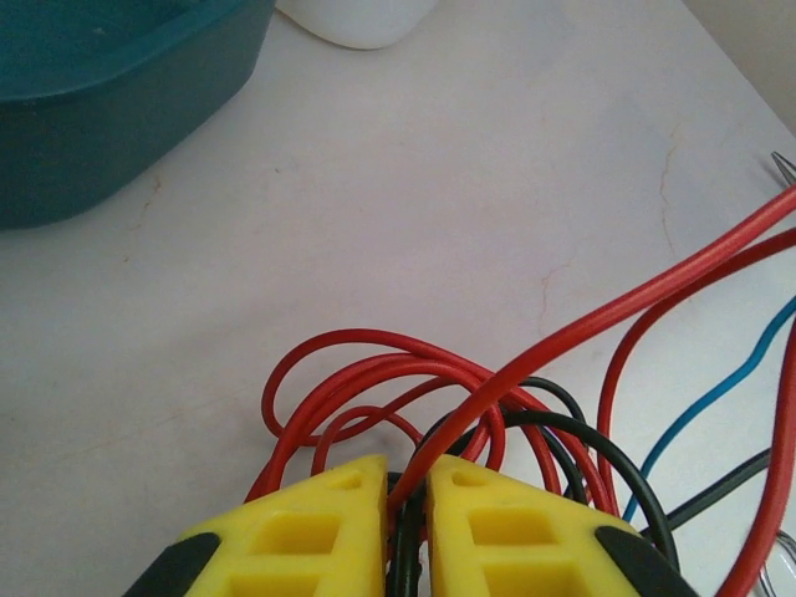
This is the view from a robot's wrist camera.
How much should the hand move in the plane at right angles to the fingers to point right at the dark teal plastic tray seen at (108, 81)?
2.4 inches left, 2.7 inches up
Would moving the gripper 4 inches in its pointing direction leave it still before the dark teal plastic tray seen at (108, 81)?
no
